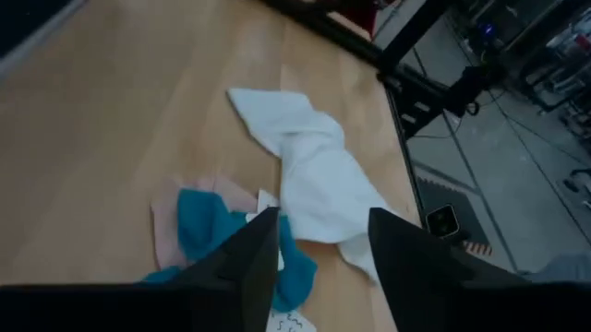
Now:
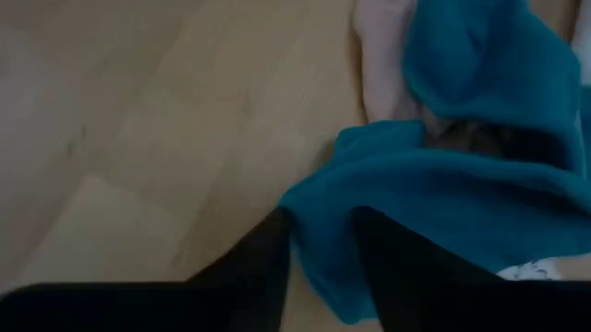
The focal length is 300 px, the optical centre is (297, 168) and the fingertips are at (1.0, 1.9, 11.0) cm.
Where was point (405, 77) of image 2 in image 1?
[178, 237]
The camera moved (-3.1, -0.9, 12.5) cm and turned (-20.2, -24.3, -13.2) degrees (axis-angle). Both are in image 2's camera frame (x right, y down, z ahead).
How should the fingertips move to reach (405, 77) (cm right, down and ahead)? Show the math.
In image 1: (178, 237)
Lens distortion: small
Without the rotation = (178, 237) rotated by (20.2, 24.3, 13.2) degrees = (312, 116)
Disparity in x = 312 - 405 = -93 px
Pixels from centre = 312 - 297 = 15 px
Depth = (focal length × move right - pixels from centre × move ahead) / disparity = (300 × (-3.1) - 15 × 12.5) / (-93) = (-930 - 187.5) / (-93) = -1117.5 / (-93) = 12.0 cm
Right of the camera = (x - centre x) × depth / focal length = (405 - 297) × 12.0 / 300 = 4.3 cm
Down from the camera = (y - centre y) × depth / focal length = (77 - 168) × 12.0 / 300 = -3.6 cm
Offset = (right, down, depth) - fingertips = (4.3, -3.6, 12.0) - (1.0, 1.9, 11.0) = (3.3, -5.5, 1.0) cm
Is that point where the fingertips would close? no
